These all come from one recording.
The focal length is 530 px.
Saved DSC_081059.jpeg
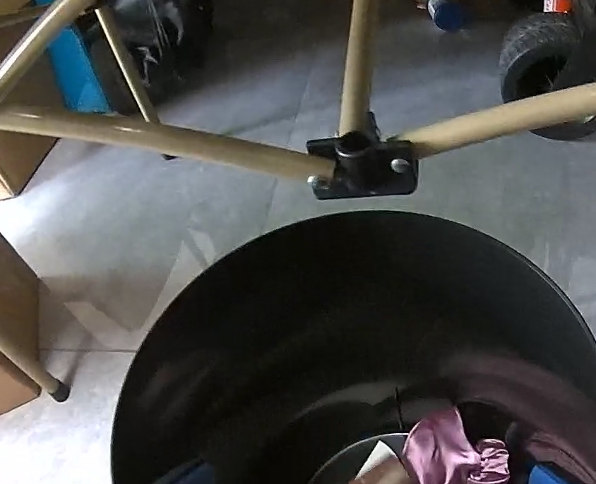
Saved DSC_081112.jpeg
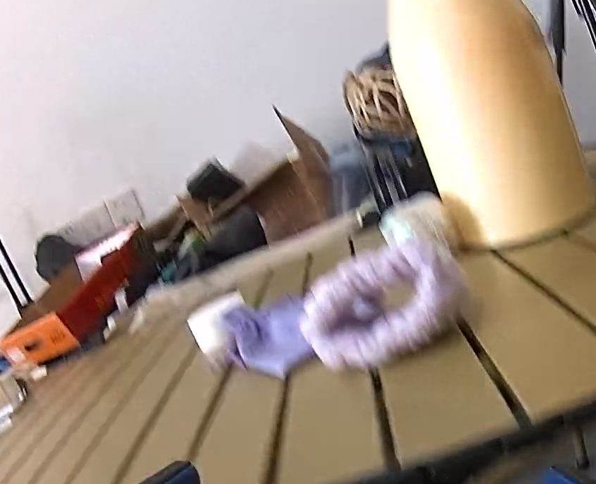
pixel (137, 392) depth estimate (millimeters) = 476
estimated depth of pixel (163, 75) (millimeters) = 1294
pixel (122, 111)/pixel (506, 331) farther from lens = pixel (122, 111)
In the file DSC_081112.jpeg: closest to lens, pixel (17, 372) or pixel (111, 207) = pixel (17, 372)
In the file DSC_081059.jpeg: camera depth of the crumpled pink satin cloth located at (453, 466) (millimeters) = 344
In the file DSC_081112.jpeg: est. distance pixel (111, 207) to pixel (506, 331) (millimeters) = 1253
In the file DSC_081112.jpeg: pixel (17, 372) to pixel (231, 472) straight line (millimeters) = 684
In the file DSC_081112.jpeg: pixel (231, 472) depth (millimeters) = 255
